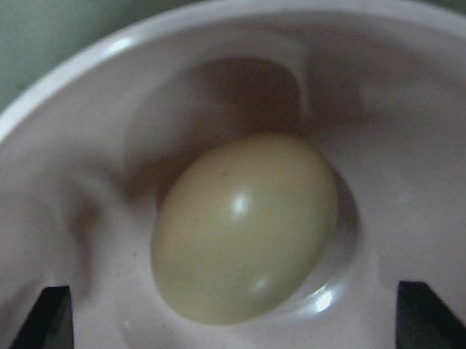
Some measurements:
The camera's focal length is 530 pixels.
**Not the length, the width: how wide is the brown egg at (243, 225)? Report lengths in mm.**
Approx. 56mm

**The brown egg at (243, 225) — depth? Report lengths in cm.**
Approx. 13.1cm

